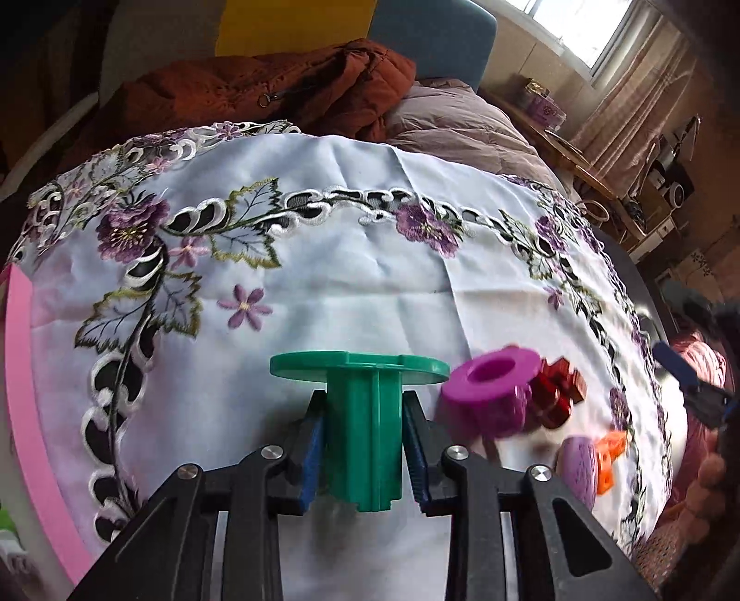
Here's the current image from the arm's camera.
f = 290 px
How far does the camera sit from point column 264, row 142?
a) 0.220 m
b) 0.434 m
a)

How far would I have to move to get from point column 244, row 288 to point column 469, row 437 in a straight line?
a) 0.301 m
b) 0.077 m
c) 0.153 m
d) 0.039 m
c)

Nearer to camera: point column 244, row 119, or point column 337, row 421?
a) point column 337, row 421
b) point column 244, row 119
a)

